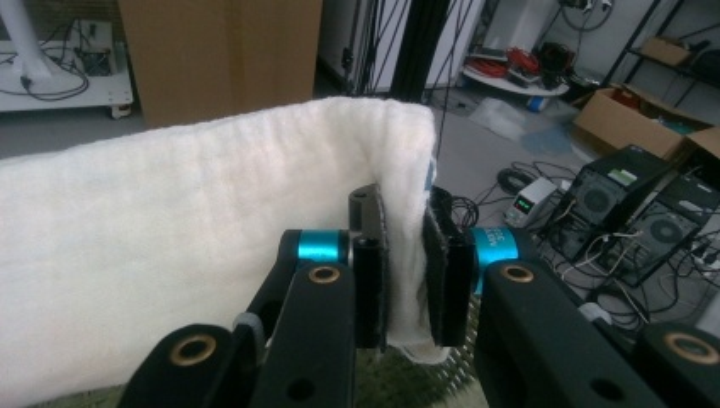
Tell me if the point at (455,97) is nearer to the camera than 3 m. Write 1 for yes and 0 for no.
1
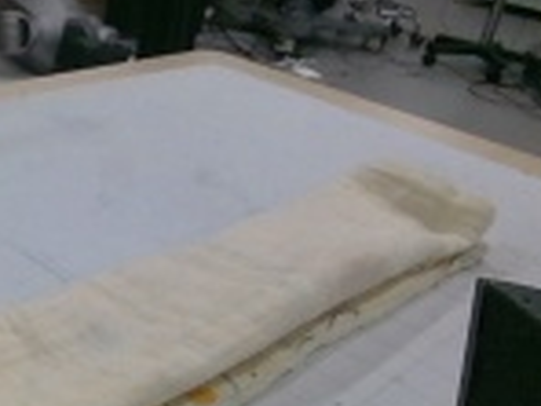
Tell me if the point at (45,360) is nearer to the camera than 0.5 m. Write 1 for yes and 0 for no.
1
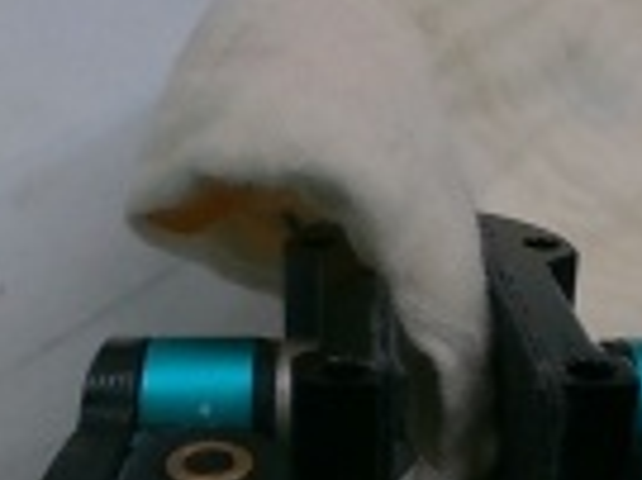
Tell me if the point at (306,406) is nearer to the camera than 0.031 m. Write 1 for yes and 0 for no.
0
